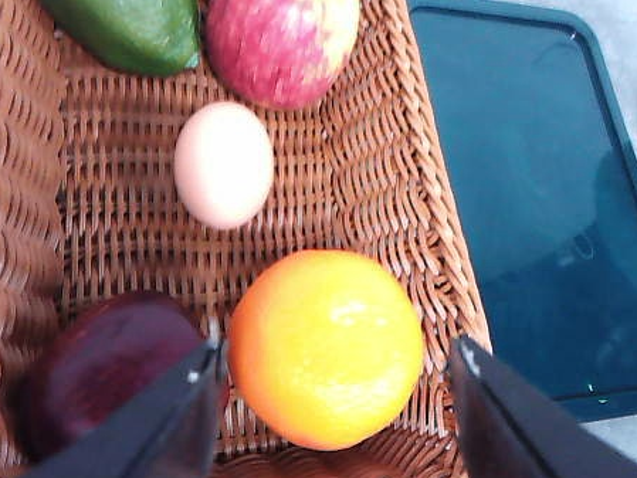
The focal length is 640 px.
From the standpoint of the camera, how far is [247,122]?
0.931 ft

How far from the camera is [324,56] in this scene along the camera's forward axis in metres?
0.289

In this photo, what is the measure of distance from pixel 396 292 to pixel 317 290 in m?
0.033

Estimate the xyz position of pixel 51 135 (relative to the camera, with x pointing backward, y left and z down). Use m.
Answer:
(-0.285, 0.116, -0.045)

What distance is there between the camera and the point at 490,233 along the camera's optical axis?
1.192 ft

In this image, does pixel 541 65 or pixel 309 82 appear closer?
pixel 309 82

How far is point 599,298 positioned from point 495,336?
79 millimetres

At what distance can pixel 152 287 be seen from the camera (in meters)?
0.288

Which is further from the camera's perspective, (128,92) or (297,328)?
(128,92)

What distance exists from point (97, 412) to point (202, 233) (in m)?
0.109

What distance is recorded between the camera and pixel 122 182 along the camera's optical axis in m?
0.296

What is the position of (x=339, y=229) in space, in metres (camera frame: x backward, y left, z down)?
(-0.323, -0.011, -0.005)

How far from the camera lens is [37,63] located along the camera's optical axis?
0.934 feet

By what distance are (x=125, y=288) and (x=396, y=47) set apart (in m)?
0.170

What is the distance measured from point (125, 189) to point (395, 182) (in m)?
0.124

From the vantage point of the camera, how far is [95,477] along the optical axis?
0.268 feet

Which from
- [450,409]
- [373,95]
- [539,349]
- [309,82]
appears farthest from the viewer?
[539,349]

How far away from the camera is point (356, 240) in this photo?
1.036 ft

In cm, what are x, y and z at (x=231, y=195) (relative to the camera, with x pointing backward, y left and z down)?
(-27.1, 3.6, -1.9)

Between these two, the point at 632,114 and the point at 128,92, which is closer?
the point at 128,92

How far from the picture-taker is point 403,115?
30.4cm

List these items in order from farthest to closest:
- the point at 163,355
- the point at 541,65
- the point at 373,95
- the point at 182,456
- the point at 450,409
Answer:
the point at 541,65
the point at 373,95
the point at 450,409
the point at 163,355
the point at 182,456

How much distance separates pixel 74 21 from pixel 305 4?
4.06 inches
